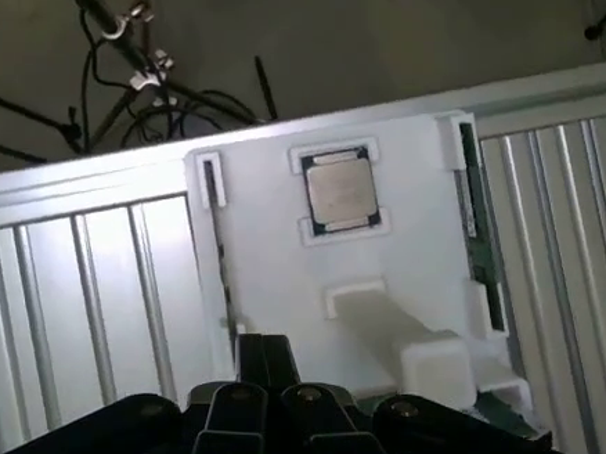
Prompt: is the processor chip thinner than 0.08 meters across
[1] Yes [2] No
Response: 1

